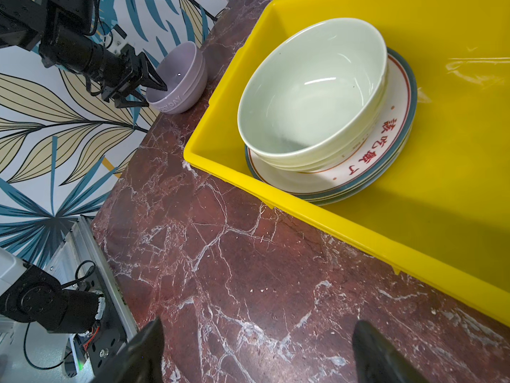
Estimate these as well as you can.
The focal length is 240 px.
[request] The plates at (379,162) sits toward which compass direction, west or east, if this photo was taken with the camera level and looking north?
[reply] east
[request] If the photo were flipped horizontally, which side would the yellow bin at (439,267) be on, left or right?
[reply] left
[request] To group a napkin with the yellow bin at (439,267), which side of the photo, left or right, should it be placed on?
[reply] right
